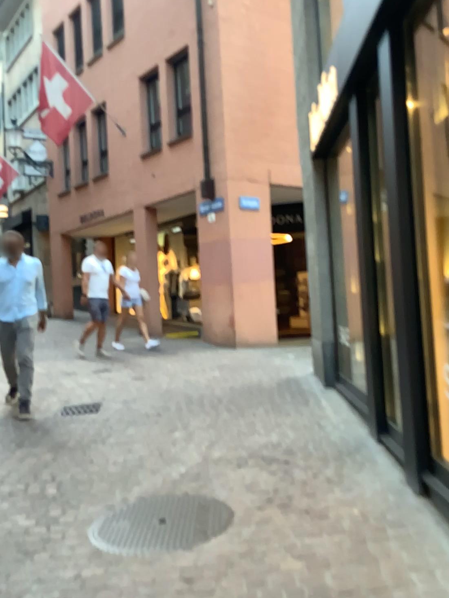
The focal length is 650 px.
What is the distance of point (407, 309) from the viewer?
11.0 feet

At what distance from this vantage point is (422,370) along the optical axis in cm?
329

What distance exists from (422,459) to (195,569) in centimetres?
129

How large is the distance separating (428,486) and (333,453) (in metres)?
1.03

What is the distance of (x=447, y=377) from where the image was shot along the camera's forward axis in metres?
2.87

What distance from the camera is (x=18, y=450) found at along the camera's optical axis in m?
4.69

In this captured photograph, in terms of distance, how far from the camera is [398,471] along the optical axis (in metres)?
3.64

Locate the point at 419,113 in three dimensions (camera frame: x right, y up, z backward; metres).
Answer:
(1.03, 0.98, -3.35)

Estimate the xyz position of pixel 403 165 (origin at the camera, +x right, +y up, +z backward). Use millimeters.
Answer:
(954, 707, -3383)

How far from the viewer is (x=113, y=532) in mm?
3135

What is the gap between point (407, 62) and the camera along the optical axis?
333 centimetres

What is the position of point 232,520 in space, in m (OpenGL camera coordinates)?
(0.04, -1.07, -3.19)

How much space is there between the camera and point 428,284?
314 cm

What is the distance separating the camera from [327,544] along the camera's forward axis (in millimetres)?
2830
